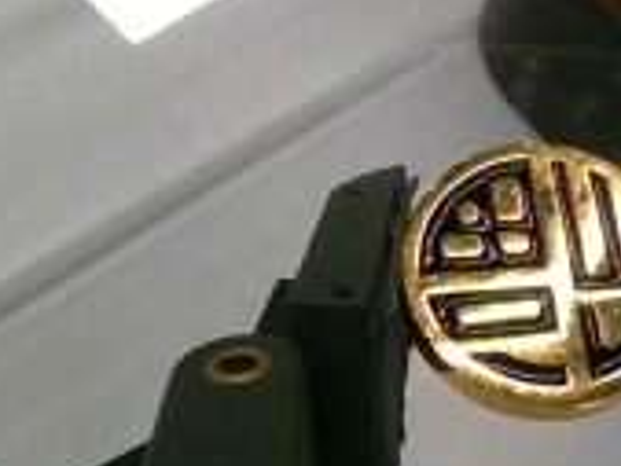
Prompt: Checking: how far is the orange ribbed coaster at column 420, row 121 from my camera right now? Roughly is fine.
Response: I don't see an orange ribbed coaster.

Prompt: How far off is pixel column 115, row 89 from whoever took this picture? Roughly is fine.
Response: From the look of it, pixel column 115, row 89 is 251 millimeters from the camera.

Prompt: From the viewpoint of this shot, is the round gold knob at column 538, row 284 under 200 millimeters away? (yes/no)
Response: yes

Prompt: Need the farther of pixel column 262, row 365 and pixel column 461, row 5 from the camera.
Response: Between pixel column 262, row 365 and pixel column 461, row 5, the object deeper in the scene is pixel column 461, row 5.

